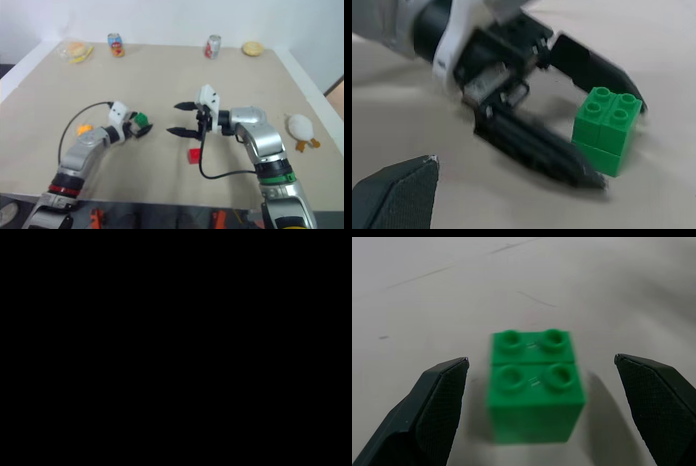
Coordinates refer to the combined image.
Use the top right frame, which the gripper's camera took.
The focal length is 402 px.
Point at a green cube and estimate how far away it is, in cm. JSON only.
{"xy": [607, 130], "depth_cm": 21.8}
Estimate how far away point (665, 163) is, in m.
0.240
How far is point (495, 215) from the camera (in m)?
0.208
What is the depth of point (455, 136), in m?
0.252
